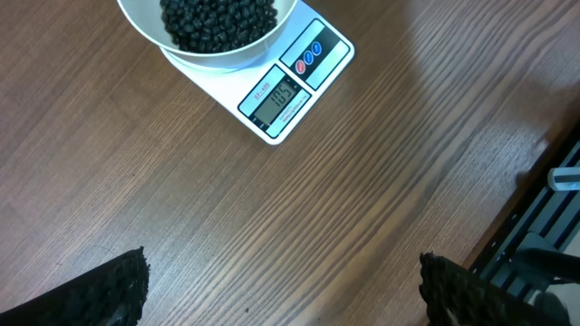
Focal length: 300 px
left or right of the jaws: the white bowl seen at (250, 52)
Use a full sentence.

Aligning the TCP with the white bowl seen at (250, 52) requires a shift to the left.

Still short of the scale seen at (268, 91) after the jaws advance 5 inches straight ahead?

Yep

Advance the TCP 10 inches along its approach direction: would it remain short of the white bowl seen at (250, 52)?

Nope

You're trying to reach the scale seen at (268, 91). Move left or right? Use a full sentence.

The scale seen at (268, 91) is positioned to the gripper's left.

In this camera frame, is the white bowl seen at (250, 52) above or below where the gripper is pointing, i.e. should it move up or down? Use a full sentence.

The gripper, to aim squarely at the white bowl seen at (250, 52), must move in the image up.

